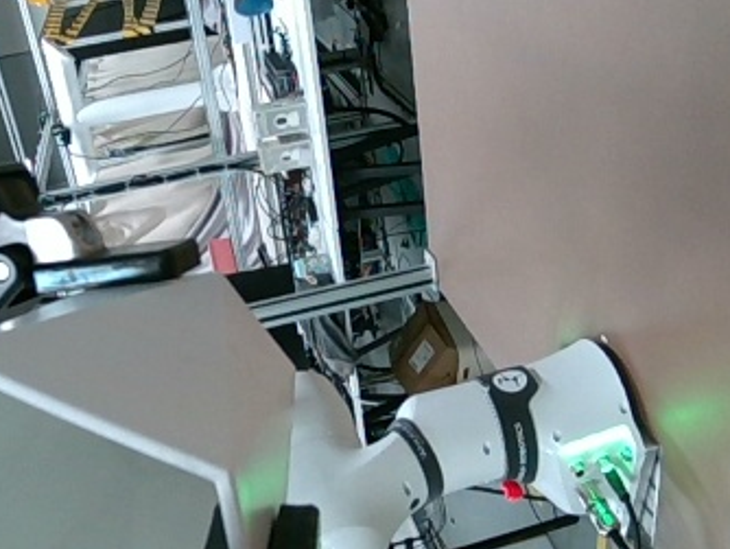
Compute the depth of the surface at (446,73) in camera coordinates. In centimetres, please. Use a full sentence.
The distance from the camera to the surface at (446,73) is 135 cm.

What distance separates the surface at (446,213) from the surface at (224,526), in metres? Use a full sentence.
The vector from the surface at (446,213) to the surface at (224,526) has a length of 1.42 m.

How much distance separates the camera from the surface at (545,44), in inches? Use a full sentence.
Relative to the camera, the surface at (545,44) sits at a depth of 38 in.

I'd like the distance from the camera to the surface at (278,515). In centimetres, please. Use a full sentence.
The distance from the camera to the surface at (278,515) is 15 cm.

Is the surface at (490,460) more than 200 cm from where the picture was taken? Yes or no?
No.

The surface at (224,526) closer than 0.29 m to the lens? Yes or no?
Yes.

